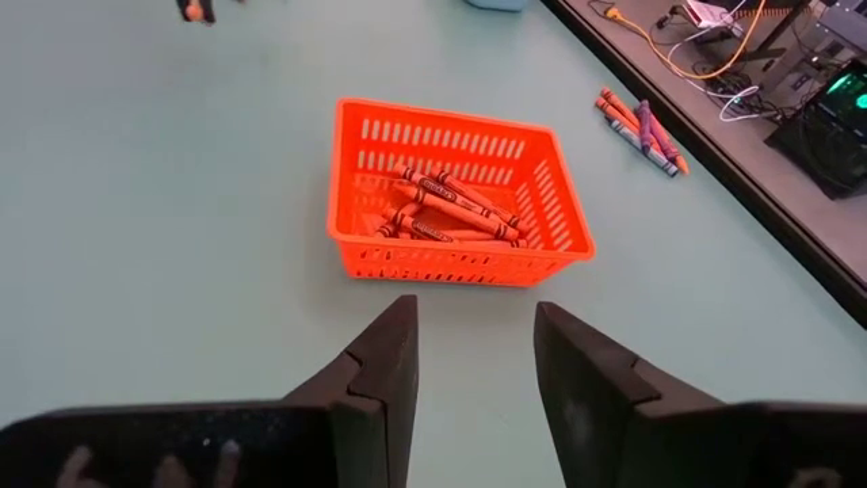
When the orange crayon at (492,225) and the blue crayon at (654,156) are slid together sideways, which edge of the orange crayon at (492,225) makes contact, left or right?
right
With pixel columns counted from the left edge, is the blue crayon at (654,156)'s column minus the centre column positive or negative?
positive
